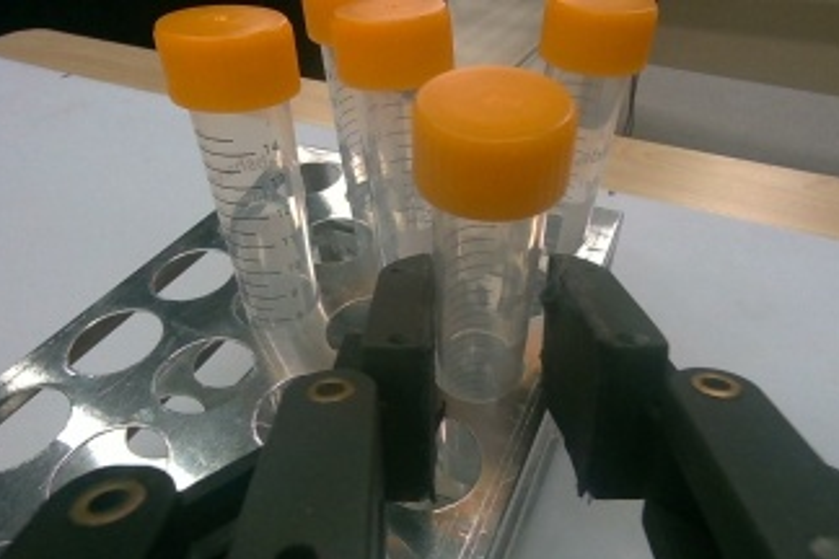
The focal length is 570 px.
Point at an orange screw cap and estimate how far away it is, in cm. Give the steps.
Pixel: (596, 32)
Edge pixels: (542, 38), (651, 38)
Size in the image = 651 - 542 = 109 px
True size ≈ 2.0 cm
Distance = focal length · true size / size in the image = 570 · 2.0 / 109 = 10.5 cm
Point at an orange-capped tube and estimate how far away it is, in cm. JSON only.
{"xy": [223, 45], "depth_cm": 8.1}
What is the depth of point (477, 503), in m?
0.08
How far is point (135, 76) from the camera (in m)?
0.46
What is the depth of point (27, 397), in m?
0.11
